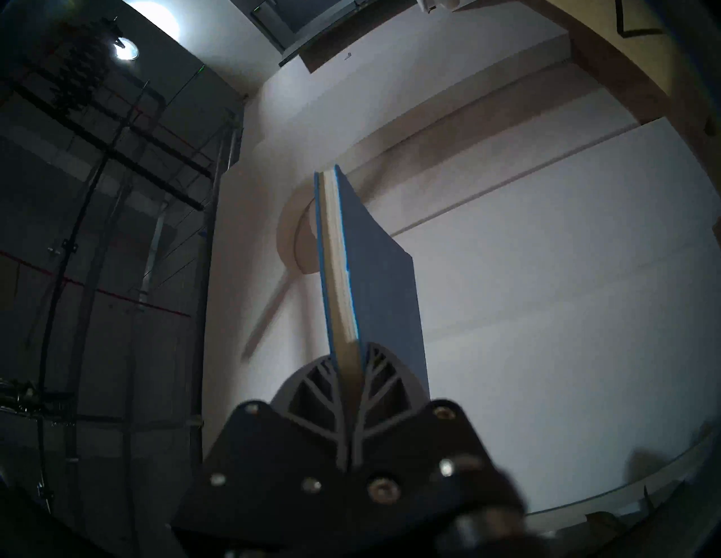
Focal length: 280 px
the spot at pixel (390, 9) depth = 97 in
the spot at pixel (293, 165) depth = 81 in
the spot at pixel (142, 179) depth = 147 in
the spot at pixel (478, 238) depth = 44 in
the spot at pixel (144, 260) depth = 136 in
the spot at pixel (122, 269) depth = 124 in
